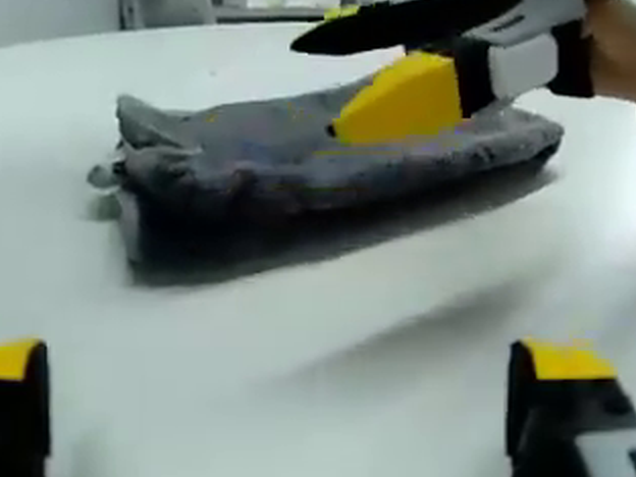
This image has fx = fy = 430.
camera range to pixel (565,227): 0.273 m
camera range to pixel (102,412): 0.138 m
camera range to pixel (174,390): 0.154 m
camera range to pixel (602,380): 0.080 m
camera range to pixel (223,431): 0.143 m
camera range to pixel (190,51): 0.698 m
